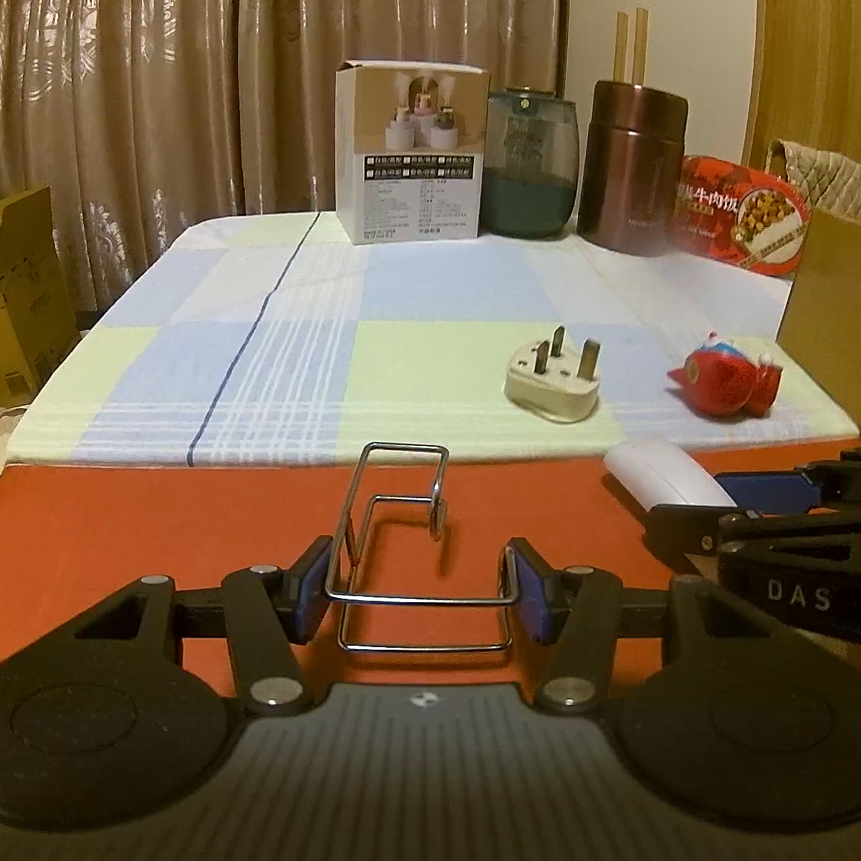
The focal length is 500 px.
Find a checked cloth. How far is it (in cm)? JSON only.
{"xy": [303, 335], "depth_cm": 32.1}
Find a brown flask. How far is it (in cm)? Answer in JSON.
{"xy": [629, 166], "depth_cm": 45.0}
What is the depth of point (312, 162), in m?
1.196
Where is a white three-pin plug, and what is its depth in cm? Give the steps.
Position in the image: (551, 381)
Edge pixels: (514, 354), (599, 391)
Size in the image = sqrt((599 - 514)^2 + (391 - 354)^2) = 93 px
Real size: about 5.1 cm
Depth = focal length * real size / size in the image = 500 * 5.1 / 93 = 27.4 cm
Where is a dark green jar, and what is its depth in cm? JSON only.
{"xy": [532, 166], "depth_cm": 45.7}
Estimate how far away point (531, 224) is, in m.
0.495
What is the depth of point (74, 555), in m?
0.172
